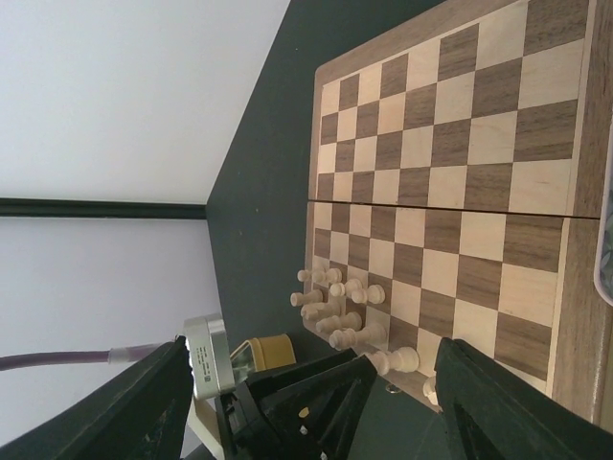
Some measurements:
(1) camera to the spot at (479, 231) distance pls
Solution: 231mm
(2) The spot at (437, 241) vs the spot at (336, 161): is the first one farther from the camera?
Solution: no
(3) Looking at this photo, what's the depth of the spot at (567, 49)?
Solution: 188mm
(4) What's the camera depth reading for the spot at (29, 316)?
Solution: 697mm
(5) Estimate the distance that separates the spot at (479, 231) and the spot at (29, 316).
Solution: 795mm
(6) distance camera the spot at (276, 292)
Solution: 549mm
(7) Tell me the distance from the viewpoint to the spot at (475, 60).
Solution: 234mm
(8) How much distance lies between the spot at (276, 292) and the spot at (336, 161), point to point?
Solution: 251mm
